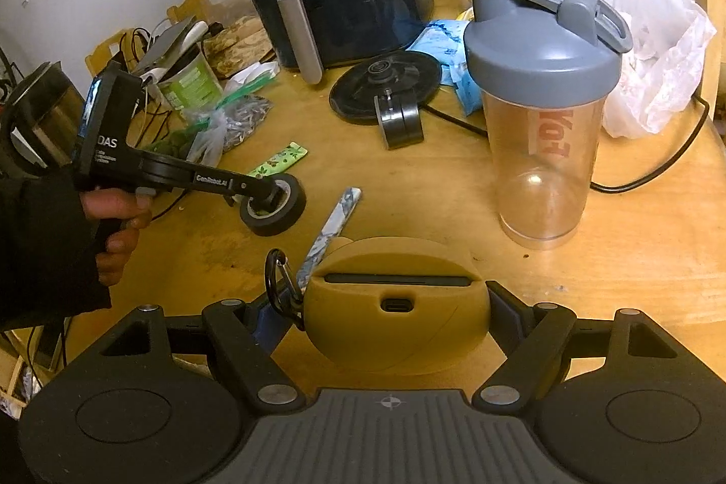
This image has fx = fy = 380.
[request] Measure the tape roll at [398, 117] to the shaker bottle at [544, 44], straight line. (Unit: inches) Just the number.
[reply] 8.6
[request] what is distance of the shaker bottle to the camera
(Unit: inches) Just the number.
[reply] 6.3
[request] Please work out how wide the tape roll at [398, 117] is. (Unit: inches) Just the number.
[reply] 1.6
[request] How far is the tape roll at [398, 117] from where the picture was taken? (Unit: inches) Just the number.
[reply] 14.5
